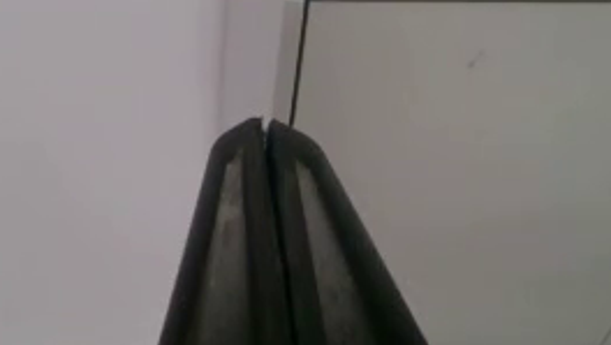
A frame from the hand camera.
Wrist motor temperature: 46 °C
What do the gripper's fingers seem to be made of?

Dark plastic or rubber

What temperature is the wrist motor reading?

The wrist motor is reading 46 °C.

What depth would a depth sensor at the camera report for the spot at pixel (x=510, y=216), in mm?

Approx. 394 mm.

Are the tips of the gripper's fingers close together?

Yes, the fingertips are nearly touching.

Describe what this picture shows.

A dark two-fingered gripper points toward plain pale surfaces, with a thin dark line running up from near its tips and a small mark on the surface to the right.

